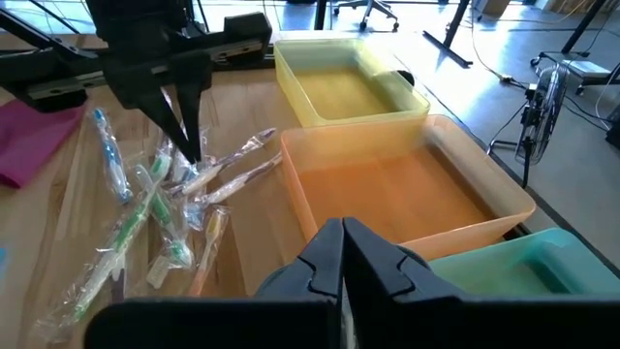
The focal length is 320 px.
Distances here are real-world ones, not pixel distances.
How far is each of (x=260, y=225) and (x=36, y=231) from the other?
22.6 cm

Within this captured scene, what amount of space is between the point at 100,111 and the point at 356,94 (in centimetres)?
42.1

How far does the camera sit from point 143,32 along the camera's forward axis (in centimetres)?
22.1

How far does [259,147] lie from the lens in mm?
441

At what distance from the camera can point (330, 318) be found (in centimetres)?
3.6

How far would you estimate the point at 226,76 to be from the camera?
58.2 centimetres

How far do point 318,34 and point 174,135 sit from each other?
626mm

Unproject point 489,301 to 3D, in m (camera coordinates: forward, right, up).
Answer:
(0.035, 0.019, -0.014)

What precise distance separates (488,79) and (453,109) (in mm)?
745

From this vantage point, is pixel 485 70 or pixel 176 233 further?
pixel 485 70

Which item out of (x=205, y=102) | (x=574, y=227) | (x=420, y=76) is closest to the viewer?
(x=205, y=102)

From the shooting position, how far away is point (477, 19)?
393.0 centimetres

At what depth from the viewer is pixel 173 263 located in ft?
0.976

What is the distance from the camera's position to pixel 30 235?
0.313m

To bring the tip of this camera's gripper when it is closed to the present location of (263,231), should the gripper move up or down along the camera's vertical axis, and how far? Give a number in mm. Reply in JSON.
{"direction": "down", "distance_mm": 46}

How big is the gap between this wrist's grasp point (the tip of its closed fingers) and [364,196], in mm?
307

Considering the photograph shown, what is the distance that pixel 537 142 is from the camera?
1631mm

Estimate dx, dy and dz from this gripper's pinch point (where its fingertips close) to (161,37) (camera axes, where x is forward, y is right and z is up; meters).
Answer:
(0.116, -0.123, 0.117)

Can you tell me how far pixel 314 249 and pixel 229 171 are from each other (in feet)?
1.123

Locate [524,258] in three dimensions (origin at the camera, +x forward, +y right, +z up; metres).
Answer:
(0.352, 0.235, -0.095)

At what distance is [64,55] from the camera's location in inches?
8.44

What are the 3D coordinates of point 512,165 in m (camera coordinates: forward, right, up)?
(1.889, 1.188, 0.053)

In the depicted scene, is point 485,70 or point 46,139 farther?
point 485,70

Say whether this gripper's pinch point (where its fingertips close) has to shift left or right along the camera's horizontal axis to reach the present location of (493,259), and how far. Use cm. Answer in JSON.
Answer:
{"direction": "right", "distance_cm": 17.1}

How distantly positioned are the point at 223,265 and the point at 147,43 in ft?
0.692

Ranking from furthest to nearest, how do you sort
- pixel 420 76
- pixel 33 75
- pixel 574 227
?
1. pixel 420 76
2. pixel 574 227
3. pixel 33 75

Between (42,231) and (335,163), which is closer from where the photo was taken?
(42,231)
